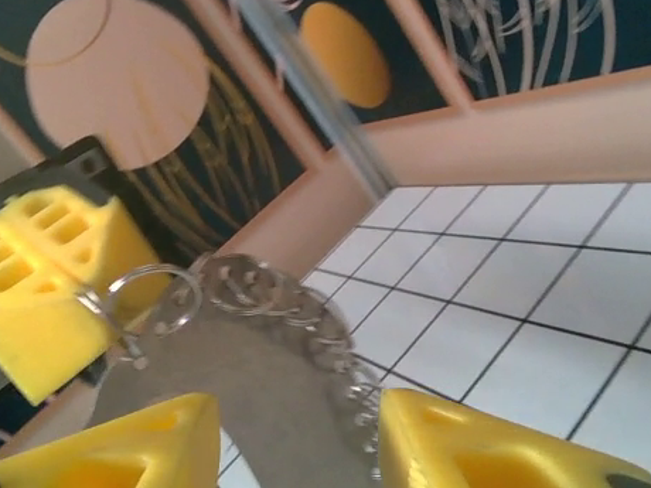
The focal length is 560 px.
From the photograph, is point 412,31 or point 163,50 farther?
point 163,50

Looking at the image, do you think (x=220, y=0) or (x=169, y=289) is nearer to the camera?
(x=169, y=289)

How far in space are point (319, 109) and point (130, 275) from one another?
0.811 metres

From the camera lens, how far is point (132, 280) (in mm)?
141

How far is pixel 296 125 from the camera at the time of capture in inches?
35.78

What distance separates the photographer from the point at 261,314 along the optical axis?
0.158m

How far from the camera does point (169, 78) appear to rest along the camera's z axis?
2.636 feet

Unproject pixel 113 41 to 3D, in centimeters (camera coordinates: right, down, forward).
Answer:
(-30.1, -28.8, 76.1)

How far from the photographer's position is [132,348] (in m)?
0.139

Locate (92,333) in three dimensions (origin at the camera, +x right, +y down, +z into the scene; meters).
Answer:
(-0.056, 0.021, 0.132)

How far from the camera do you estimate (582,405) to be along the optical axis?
0.425 meters

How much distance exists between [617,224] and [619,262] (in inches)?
2.16

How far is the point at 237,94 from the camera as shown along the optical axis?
857 millimetres

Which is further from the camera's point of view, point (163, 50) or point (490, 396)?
point (163, 50)

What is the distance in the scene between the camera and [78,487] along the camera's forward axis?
68 mm

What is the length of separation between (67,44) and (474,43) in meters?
0.535

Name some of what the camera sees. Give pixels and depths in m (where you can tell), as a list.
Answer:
- keyring [191, 280]
- white tiled bench [571, 293]: 0.519 m

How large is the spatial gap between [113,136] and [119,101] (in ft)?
0.169
